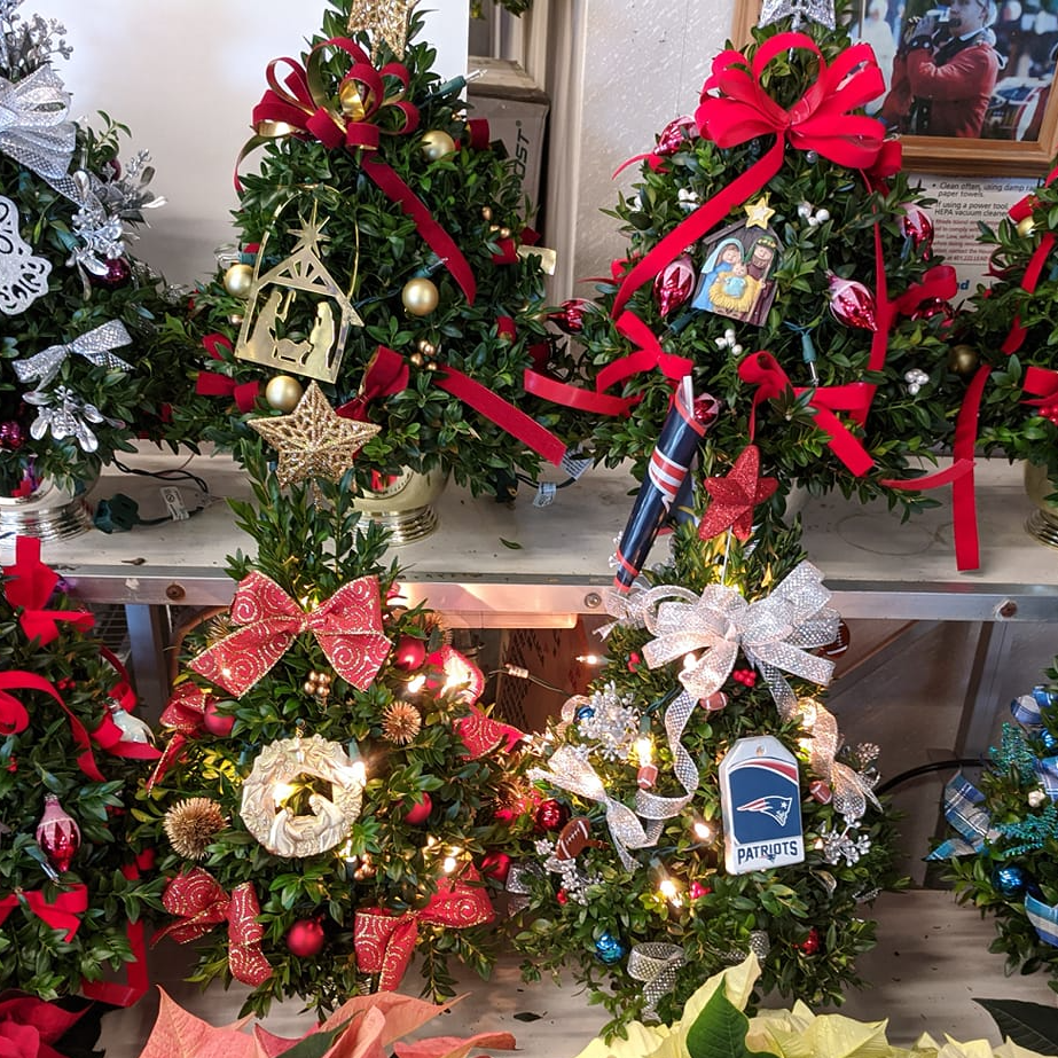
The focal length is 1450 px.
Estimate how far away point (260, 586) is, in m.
0.985
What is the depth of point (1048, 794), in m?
1.081
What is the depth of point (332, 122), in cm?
103.1
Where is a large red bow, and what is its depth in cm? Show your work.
Position in the image: (784, 125)
Edge pixels: (612, 311), (869, 45)
Size in pixels = sqrt((869 - 612)**2 + (311 - 45)**2) = 370 px
Actual size ~ 25.9 cm
Distance from the camera = focal length * actual size / size in pixels = 1450 * 25.9 / 370 = 101.5 cm
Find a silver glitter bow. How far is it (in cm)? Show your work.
Position in the image: (743, 631)
Edge pixels: (647, 626), (837, 633)
Size in pixels = sqrt((837 - 647)**2 + (633 - 626)**2) = 190 px
Actual size ~ 13.1 cm
Distance from the camera = focal length * actual size / size in pixels = 1450 * 13.1 / 190 = 100.0 cm
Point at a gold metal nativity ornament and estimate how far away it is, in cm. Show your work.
Position in the image: (292, 318)
Edge pixels: (294, 373), (304, 224)
Size in pixels = sqrt((304 - 294)**2 + (373 - 224)**2) = 149 px
Actual size ~ 10.9 cm
Distance from the camera = focal length * actual size / size in pixels = 1450 * 10.9 / 149 = 106.1 cm
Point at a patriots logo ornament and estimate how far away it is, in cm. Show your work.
Position in the image: (760, 806)
Edge pixels: (759, 735), (762, 869)
Size in pixels = sqrt((762 - 759)**2 + (869 - 735)**2) = 134 px
Actual size ~ 9.3 cm
Distance from the camera = focal length * actual size / size in pixels = 1450 * 9.3 / 134 = 100.6 cm
